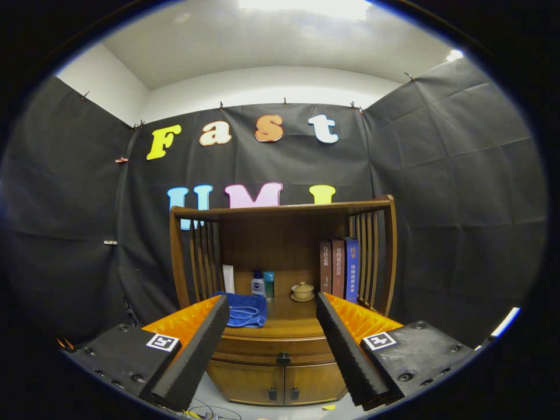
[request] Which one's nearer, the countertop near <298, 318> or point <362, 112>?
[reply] countertop near <298, 318>
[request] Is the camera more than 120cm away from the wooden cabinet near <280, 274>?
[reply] nope
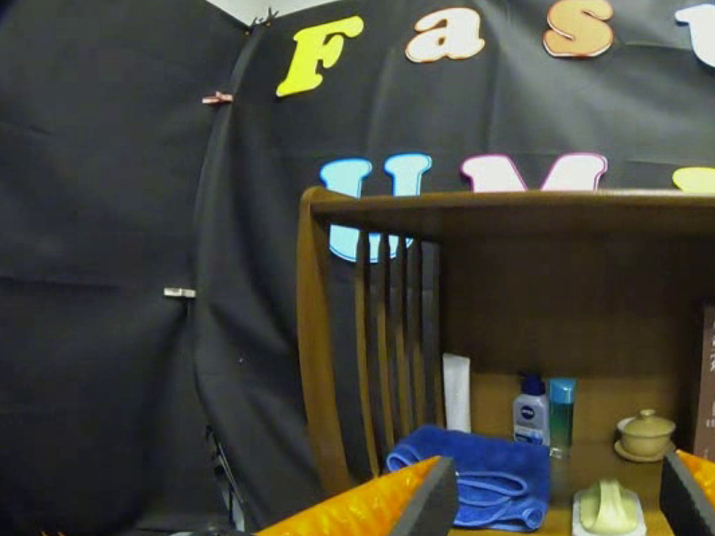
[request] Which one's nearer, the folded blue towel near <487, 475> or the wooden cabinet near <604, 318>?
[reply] folded blue towel
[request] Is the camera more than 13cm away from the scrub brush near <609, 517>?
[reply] yep
